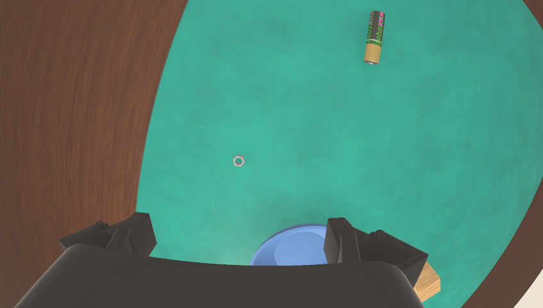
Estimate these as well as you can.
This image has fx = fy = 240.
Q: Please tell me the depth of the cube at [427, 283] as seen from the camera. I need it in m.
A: 0.254 metres
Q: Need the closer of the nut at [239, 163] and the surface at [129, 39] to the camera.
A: The nut at [239, 163]
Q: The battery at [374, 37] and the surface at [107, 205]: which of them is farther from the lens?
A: The surface at [107, 205]
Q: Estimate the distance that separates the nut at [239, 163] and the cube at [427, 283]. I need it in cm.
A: 30.3 centimetres
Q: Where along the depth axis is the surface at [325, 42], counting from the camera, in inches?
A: 7.8 inches
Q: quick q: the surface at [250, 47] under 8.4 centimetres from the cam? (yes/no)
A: No
